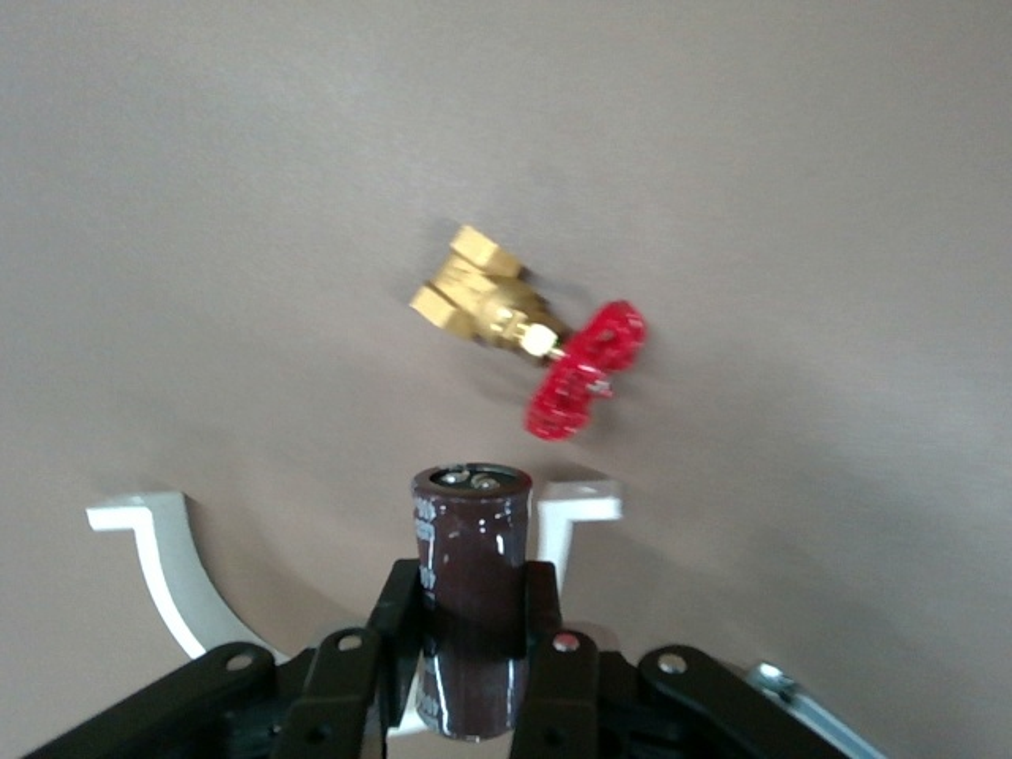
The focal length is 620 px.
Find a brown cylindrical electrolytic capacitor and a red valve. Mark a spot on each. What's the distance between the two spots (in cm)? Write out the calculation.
Brown cylindrical electrolytic capacitor: at (468, 505), depth ~ 13.9 cm
Red valve: at (606, 347), depth ~ 18.2 cm
Difference in the image plane ~ 5.4 cm
Depth difference = 18.2 - 13.9 = 4.3 cm
Straight-line distance = sqrt(difference in the image plane**2 + depth difference**2) = sqrt(5.4**2 + 4.3**2) = 6.9 cm
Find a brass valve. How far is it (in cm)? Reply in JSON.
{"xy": [479, 296], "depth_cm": 20.2}
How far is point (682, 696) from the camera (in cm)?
10.0
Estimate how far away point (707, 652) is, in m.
0.234
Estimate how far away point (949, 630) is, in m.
0.222
